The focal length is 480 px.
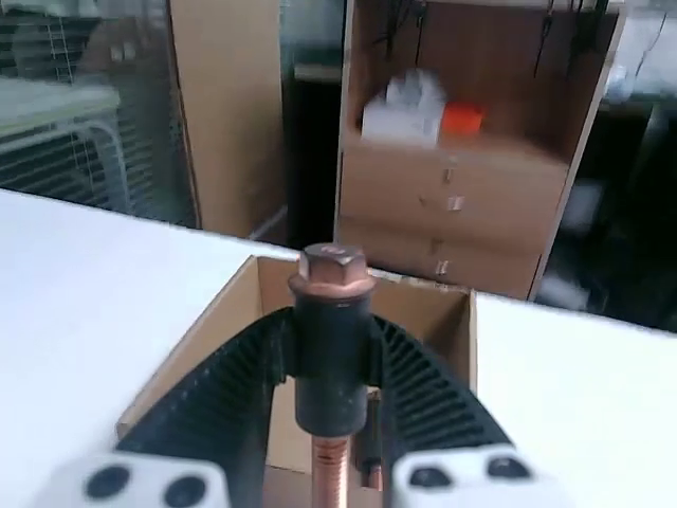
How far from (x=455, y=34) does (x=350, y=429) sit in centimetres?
102.0

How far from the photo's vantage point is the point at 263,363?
0.107 meters

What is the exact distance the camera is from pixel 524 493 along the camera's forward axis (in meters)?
0.072

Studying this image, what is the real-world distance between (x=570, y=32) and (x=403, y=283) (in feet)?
2.801

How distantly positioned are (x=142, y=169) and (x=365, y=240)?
480 millimetres

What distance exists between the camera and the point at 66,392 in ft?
0.918

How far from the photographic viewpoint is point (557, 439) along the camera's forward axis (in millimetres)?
262

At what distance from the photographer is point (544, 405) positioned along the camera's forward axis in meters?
0.282

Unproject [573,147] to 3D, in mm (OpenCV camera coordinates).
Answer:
(421, -177, 848)

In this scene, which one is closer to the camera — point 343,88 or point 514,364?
point 514,364

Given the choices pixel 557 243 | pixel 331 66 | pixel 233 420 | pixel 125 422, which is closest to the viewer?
pixel 233 420

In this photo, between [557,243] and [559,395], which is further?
[557,243]

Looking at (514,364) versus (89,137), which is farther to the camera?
(89,137)

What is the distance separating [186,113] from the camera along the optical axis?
0.853 metres

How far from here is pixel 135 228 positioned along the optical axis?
0.440m

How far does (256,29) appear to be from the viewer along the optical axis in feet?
3.225

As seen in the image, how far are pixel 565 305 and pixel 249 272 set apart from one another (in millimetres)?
1075

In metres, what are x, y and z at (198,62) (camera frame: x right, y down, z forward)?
(-0.243, -0.328, 0.853)

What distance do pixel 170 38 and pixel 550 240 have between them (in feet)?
2.470

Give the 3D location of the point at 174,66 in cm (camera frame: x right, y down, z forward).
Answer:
(-27.2, -30.6, 81.1)

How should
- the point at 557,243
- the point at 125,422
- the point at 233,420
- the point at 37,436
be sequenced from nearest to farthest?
the point at 233,420 → the point at 125,422 → the point at 37,436 → the point at 557,243

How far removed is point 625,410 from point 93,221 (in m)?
0.445

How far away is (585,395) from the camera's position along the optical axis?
0.289 m
